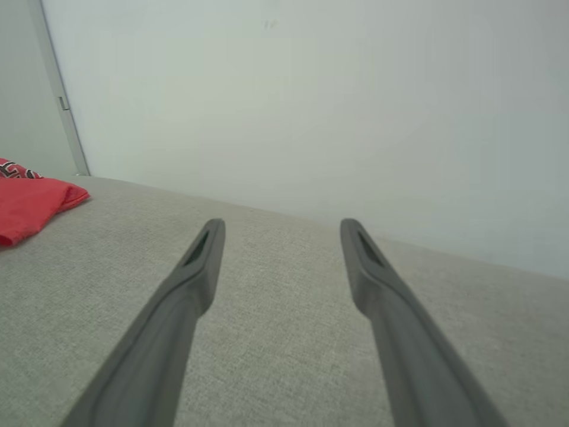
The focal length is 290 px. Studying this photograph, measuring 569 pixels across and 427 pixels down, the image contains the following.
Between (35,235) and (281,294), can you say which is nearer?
(281,294)

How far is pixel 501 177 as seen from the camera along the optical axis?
1.397 feet

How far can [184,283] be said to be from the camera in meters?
0.079

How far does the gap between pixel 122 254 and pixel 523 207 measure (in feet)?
1.775

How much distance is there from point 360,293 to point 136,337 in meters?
0.059

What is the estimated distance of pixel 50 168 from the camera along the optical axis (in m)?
0.782

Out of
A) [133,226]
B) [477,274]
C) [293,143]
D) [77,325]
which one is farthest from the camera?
[293,143]

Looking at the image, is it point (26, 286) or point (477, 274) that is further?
point (477, 274)

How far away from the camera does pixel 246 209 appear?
403 mm

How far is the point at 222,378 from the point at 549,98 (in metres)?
0.498

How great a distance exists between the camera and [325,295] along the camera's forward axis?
240 mm

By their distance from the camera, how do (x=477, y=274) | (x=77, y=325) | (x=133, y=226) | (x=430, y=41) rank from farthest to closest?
1. (x=430, y=41)
2. (x=133, y=226)
3. (x=477, y=274)
4. (x=77, y=325)

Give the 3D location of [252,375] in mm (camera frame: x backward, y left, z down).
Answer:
(-174, 19, 98)

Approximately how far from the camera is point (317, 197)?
1.859 feet

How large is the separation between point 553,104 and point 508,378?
37.7 centimetres

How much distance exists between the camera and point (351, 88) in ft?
1.518

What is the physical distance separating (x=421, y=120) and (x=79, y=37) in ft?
2.620

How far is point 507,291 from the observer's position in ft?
0.842

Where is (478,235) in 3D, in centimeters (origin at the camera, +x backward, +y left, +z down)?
(-47.0, -31.4, 3.6)

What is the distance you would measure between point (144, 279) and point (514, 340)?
0.958ft

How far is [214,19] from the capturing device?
51.2 centimetres

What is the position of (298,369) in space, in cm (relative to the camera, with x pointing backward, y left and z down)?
(-17.8, -0.9, 9.6)

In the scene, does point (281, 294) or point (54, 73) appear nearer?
point (281, 294)
